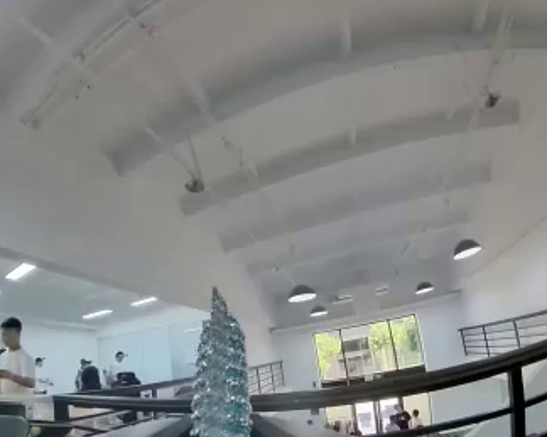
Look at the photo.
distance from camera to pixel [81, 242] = 217.9 centimetres.
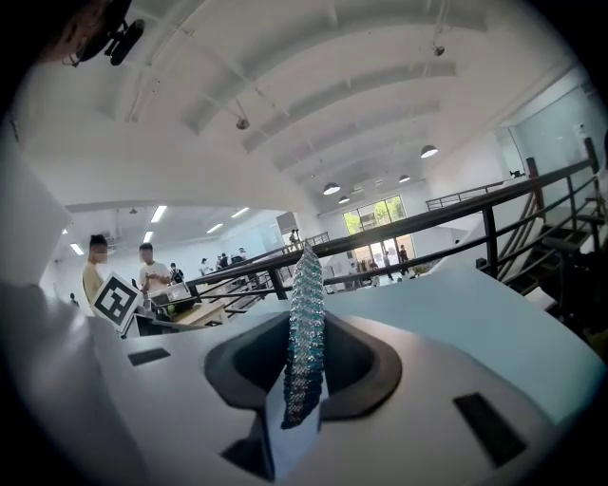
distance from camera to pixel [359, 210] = 645.8 centimetres.
